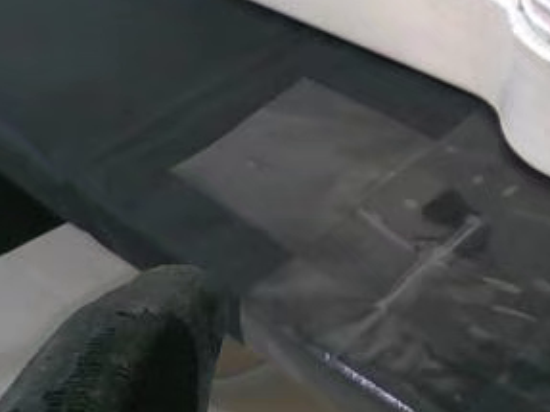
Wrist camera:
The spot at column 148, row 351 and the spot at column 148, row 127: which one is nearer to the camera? spot at column 148, row 351
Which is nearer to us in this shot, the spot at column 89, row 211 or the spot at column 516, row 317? spot at column 516, row 317
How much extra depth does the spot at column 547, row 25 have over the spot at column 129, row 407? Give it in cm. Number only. 11.1
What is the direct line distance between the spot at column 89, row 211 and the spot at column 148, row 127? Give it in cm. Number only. 3.7
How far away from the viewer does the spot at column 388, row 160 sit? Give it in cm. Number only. 22.6
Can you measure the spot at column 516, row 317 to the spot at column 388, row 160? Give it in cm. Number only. 6.4
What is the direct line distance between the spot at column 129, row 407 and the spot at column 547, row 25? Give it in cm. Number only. 15.0
